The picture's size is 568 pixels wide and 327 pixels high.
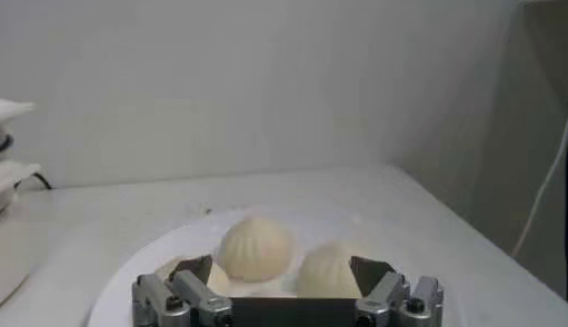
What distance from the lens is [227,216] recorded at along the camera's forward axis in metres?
0.47

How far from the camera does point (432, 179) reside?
768mm

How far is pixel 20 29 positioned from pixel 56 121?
0.15 meters

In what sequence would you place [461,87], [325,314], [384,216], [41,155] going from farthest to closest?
[461,87] > [41,155] > [384,216] > [325,314]

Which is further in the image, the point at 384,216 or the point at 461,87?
the point at 461,87

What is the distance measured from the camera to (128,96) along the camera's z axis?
627 millimetres

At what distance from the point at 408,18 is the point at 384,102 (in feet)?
0.49

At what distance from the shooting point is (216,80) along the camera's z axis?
63.6 centimetres

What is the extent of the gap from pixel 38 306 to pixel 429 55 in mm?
700

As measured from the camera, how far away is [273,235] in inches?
14.90

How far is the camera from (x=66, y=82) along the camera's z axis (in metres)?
0.61

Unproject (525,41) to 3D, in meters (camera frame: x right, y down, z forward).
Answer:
(0.444, -0.224, 0.699)

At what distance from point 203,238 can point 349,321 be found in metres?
0.32

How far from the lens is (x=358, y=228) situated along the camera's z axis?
1.492ft

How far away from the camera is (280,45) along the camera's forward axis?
2.082 ft

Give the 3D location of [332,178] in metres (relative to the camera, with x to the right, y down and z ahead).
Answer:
(0.090, 0.028, 0.680)

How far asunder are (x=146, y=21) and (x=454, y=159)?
0.64 meters

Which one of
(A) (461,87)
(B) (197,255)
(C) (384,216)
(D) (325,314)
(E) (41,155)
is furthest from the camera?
(A) (461,87)

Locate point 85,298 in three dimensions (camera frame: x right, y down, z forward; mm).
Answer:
(-209, 142, 365)

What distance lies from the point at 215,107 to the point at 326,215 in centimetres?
29.6

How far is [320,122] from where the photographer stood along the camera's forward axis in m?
0.69

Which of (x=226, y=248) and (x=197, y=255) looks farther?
(x=197, y=255)

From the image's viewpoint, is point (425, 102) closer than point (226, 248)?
No
